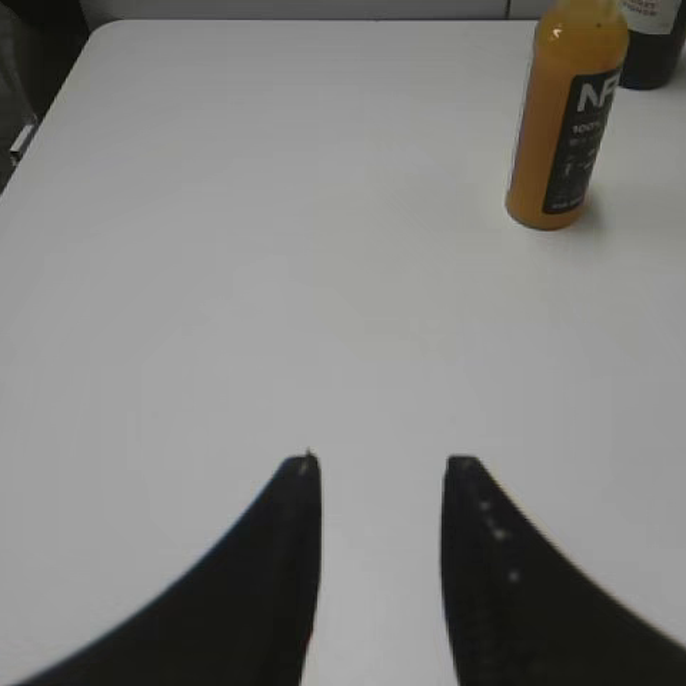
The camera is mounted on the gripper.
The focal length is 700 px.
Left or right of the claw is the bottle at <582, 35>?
Right
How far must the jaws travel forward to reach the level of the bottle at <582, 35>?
0.259 m
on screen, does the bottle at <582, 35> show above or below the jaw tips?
Above
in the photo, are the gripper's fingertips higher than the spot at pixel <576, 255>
No
